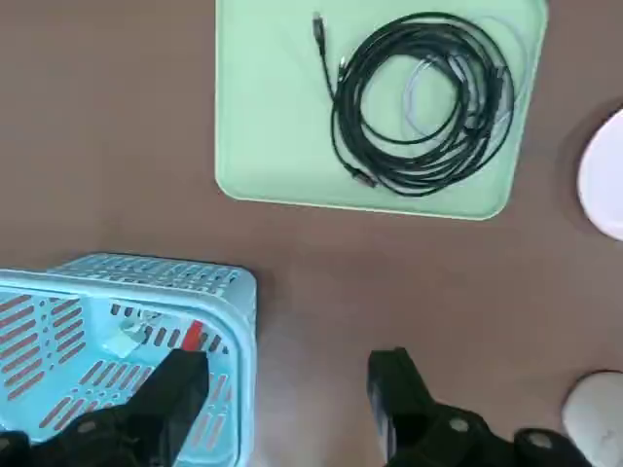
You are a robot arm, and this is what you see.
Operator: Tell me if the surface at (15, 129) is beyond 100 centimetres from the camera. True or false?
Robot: false
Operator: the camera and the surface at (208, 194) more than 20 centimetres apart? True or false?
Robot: true
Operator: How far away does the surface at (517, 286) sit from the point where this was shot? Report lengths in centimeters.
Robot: 51.5 centimetres or so.
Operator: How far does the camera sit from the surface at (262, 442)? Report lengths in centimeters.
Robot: Roughly 62.2 centimetres.
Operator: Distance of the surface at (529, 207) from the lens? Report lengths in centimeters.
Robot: The surface at (529, 207) sits about 48.6 centimetres away.
